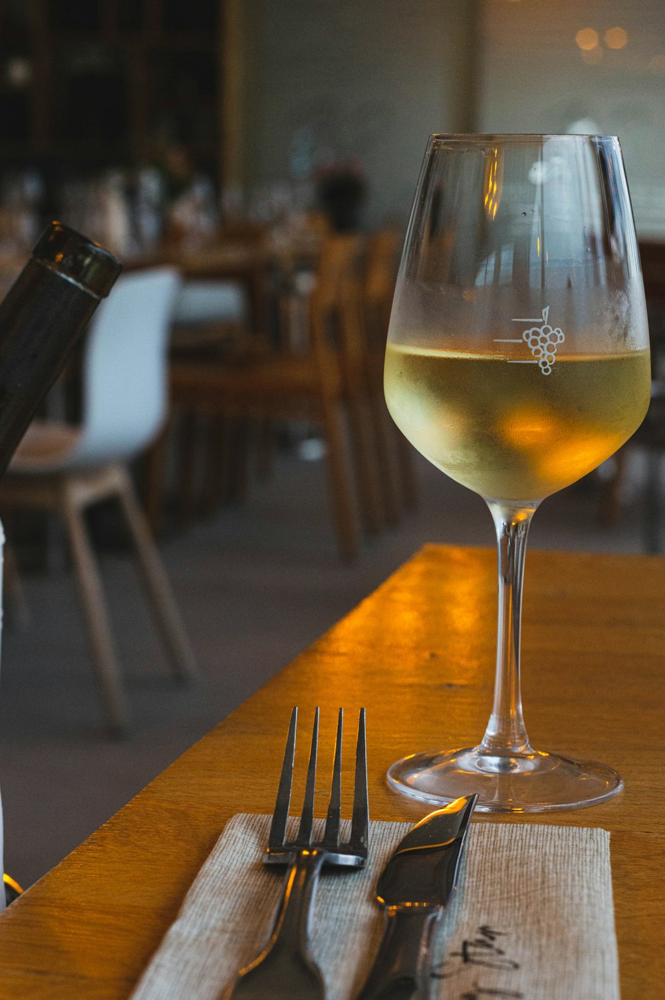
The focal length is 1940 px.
distance from camera to the fork tines located at (335, 798)? Answer: Approximately 59.8 cm.
What's the depth of the wine glass base located at (504, 779) in this frame? Answer: Approximately 65.2 cm.
does the glass of white wine located at (515, 385) sit further than 30 cm away from the lens
(yes/no) Answer: Yes.
